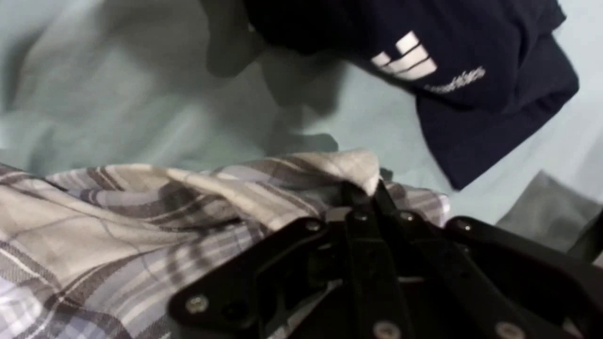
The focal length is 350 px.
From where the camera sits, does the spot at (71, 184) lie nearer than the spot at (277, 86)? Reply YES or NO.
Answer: YES.
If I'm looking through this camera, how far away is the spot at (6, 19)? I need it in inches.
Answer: About 8.6 inches.
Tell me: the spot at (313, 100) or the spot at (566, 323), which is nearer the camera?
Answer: The spot at (566, 323).
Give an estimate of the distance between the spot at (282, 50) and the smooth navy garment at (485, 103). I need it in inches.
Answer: About 5.5 inches.
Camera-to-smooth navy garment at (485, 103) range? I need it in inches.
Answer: About 8.9 inches.
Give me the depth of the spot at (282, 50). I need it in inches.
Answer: About 9.4 inches.
